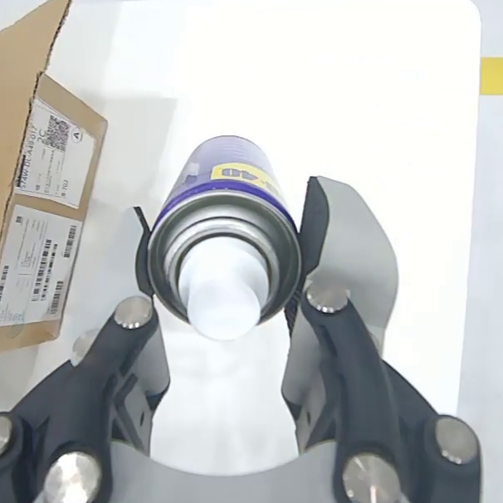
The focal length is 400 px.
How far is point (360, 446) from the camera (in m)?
0.063
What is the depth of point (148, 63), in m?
0.425
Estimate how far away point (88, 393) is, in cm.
7.4
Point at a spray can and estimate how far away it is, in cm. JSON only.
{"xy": [225, 255], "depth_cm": 9.8}
